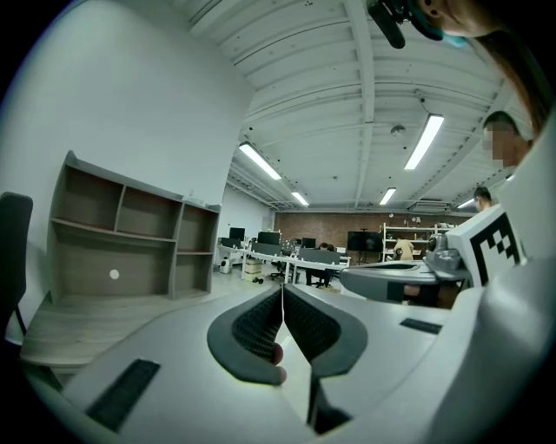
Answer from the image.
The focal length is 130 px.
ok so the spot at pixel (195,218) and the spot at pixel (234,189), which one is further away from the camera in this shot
the spot at pixel (234,189)

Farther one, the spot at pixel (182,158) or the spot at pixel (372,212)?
the spot at pixel (372,212)

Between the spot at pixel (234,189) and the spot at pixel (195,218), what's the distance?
around 3.80 m

